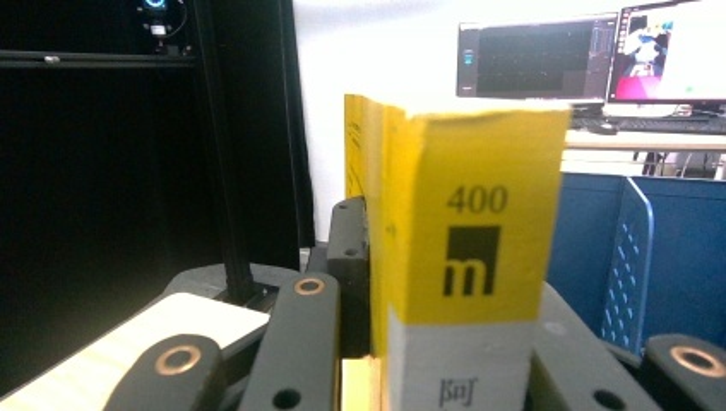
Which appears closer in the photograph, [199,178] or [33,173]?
[33,173]

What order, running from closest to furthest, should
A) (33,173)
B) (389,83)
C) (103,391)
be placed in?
(103,391)
(33,173)
(389,83)

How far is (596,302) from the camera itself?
0.313m

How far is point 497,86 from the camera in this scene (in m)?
1.638

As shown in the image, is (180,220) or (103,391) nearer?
(103,391)

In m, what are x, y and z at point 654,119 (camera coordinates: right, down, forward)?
(1.115, -0.328, 1.406)

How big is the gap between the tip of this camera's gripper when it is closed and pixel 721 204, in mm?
298

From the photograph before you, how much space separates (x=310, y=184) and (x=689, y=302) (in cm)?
185.5

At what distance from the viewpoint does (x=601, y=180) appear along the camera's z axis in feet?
0.934

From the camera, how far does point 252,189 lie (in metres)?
1.552

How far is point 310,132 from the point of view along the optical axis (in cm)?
197.2

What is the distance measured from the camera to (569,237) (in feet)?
1.008

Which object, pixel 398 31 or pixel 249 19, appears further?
pixel 398 31

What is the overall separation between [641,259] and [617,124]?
1451mm

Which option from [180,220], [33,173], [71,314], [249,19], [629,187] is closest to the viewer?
[629,187]

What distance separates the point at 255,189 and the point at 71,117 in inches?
25.43

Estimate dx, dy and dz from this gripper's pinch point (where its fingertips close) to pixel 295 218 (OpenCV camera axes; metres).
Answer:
(-0.283, 0.048, 1.415)

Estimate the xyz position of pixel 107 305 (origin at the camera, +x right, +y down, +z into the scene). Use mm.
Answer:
(-900, 355, 1301)

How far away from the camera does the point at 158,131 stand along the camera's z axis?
4.670 ft

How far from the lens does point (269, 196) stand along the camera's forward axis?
1534 mm

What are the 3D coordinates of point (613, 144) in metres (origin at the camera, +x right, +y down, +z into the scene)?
(0.845, -0.203, 1.242)

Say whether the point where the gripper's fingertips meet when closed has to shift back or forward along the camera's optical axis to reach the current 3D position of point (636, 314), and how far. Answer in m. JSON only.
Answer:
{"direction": "forward", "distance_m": 0.108}

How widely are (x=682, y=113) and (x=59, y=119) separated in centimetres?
216.4

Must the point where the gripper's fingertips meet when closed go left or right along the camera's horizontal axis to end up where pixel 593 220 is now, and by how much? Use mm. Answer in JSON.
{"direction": "right", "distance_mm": 175}

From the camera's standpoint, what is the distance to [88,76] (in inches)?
45.34

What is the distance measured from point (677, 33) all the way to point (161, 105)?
76.79 inches

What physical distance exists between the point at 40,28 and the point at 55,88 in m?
0.158
